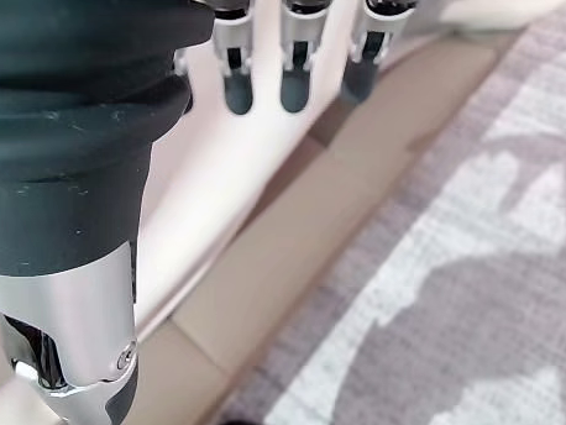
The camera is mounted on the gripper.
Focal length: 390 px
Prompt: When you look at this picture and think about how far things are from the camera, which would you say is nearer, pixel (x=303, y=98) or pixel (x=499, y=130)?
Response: pixel (x=303, y=98)

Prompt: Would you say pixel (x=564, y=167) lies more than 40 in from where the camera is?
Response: nope

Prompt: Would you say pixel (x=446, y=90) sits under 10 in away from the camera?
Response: nope

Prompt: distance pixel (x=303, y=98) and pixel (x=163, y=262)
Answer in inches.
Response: ~7.5 in

